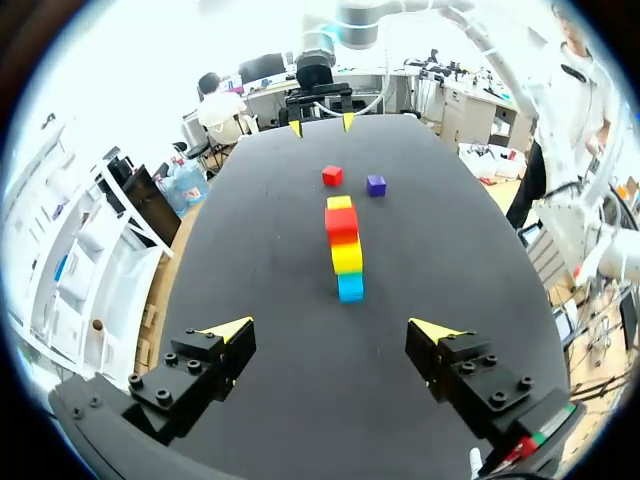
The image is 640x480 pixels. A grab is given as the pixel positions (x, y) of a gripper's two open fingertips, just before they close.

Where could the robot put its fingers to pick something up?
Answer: [[361, 190], [389, 188]]

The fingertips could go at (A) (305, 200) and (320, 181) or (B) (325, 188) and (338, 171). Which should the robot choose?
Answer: B

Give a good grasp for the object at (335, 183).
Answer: [[315, 187], [348, 172]]

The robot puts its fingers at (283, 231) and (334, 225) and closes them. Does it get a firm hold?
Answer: No

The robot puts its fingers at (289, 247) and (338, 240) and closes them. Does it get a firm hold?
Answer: No

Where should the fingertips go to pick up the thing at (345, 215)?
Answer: [[319, 244], [368, 239]]

